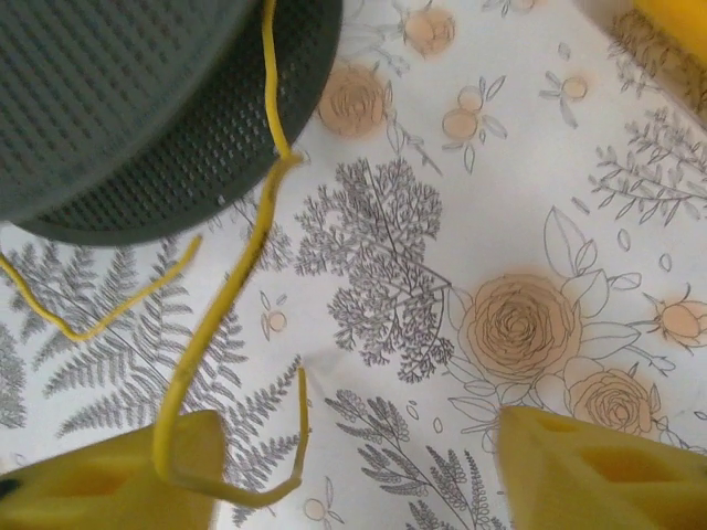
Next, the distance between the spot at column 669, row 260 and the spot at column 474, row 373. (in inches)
approx 3.1 inches
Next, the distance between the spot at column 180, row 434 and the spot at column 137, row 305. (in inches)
approx 4.7 inches
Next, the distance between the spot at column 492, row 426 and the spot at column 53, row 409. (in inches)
approx 7.1 inches
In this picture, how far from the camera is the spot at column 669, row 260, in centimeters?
The depth is 14.9 centimeters.
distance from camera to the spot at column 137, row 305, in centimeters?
Roughly 17.8 centimeters from the viewpoint.
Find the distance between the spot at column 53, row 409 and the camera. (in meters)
The depth is 0.183 meters.
